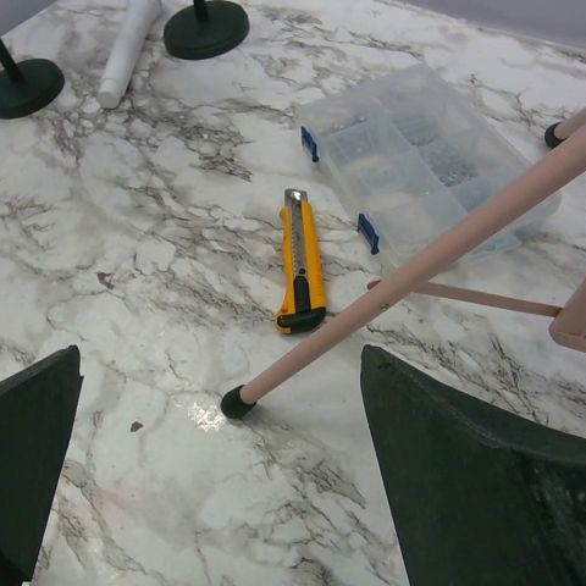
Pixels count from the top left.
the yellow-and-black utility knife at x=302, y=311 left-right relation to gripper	right
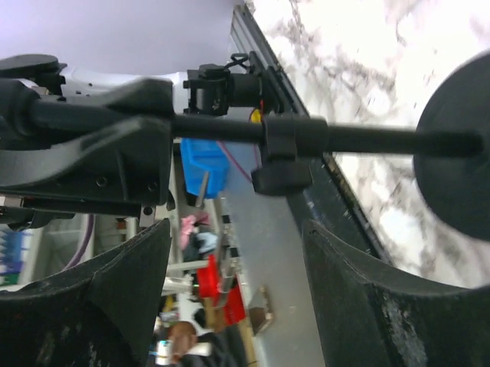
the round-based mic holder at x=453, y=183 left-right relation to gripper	right
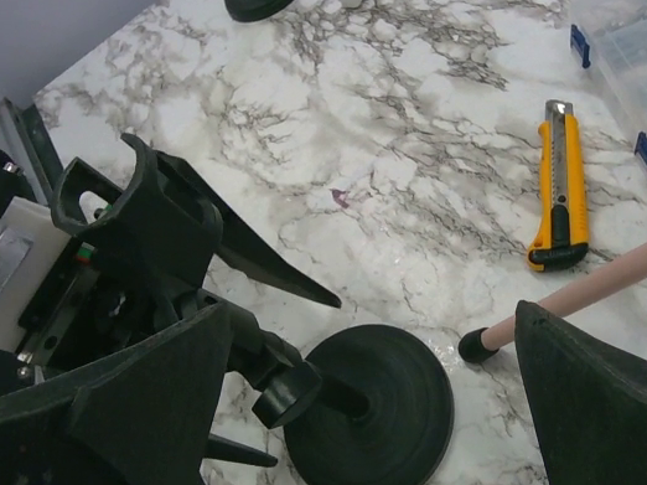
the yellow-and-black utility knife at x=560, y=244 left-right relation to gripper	right
